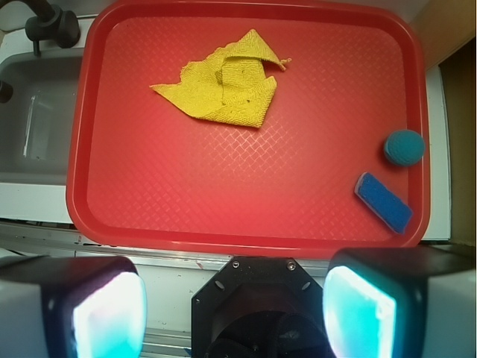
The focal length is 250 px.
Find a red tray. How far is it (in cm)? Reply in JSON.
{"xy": [224, 224], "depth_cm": 27.7}
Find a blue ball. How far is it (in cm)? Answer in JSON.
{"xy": [403, 147], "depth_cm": 25.0}
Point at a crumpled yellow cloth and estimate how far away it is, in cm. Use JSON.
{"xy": [221, 90], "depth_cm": 28.4}
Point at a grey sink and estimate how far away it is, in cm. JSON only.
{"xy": [37, 119], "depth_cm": 30.4}
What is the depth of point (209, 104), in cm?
28.4
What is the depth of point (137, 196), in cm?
28.1
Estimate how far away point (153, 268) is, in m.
0.276
